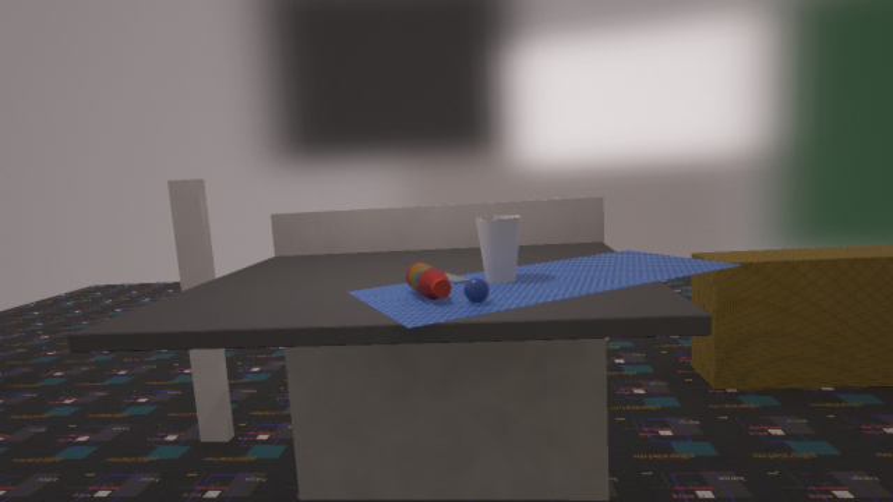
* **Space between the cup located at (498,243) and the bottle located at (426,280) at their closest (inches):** 4.0
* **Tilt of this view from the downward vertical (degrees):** 82
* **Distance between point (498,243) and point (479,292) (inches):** 6.7
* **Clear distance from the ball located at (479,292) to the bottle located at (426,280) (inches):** 0.8
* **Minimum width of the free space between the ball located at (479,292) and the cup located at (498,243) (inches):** 5.0
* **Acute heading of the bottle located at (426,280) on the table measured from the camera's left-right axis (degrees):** 71
